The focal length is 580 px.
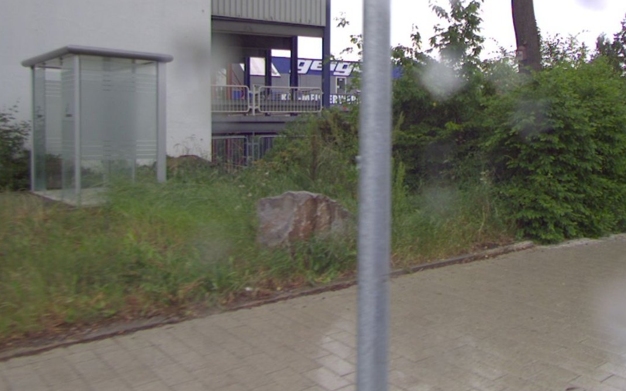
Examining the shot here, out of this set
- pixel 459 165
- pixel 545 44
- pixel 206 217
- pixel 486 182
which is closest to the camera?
pixel 206 217

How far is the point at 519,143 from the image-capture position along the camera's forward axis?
800 centimetres

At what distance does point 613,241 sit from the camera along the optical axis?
7990 mm

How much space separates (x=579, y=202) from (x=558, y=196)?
0.44 meters

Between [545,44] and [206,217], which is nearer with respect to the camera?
[206,217]

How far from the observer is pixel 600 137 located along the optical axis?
27.4ft

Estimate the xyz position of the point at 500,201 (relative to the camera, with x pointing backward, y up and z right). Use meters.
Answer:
(-8.07, -0.09, 2.64)

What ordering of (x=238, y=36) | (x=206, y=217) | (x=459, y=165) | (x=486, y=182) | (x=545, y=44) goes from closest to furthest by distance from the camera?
(x=206, y=217), (x=486, y=182), (x=459, y=165), (x=545, y=44), (x=238, y=36)

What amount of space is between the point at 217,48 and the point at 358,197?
1623cm

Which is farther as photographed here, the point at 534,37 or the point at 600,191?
the point at 534,37

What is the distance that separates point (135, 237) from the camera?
251 inches

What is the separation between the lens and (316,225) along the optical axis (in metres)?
6.25

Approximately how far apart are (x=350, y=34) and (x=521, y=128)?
20.3ft

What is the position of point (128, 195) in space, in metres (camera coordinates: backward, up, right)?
(-8.20, 0.01, -2.53)

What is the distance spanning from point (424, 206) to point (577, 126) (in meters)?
2.56

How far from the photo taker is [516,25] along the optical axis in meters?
12.4

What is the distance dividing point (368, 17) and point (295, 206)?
3578 millimetres

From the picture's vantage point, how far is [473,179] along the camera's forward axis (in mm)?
8732

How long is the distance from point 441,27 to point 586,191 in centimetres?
331

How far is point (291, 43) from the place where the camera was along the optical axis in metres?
21.1

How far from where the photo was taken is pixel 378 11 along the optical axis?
2.60 meters

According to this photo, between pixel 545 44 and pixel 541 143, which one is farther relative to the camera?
pixel 545 44

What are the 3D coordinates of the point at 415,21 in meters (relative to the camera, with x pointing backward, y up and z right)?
(-10.13, 2.98, 1.85)
